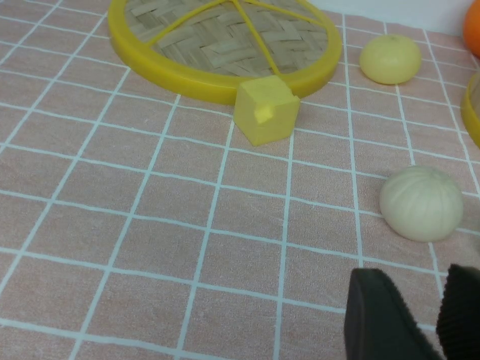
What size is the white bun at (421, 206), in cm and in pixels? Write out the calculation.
Physical span ≈ 5.4 cm
Edges: (421, 165), (421, 242)
Apparent span = 242 - 165 = 77 px
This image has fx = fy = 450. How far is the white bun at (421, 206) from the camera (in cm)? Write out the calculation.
Distance = focal length · physical span / apparent span = 450 · 5.4 / 77 = 31.6 cm
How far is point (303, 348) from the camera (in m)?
0.253
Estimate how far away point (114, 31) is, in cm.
42.1
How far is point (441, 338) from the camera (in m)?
0.118
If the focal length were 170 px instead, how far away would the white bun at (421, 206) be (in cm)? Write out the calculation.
Distance = focal length · physical span / apparent span = 170 · 5.4 / 77 = 11.9 cm
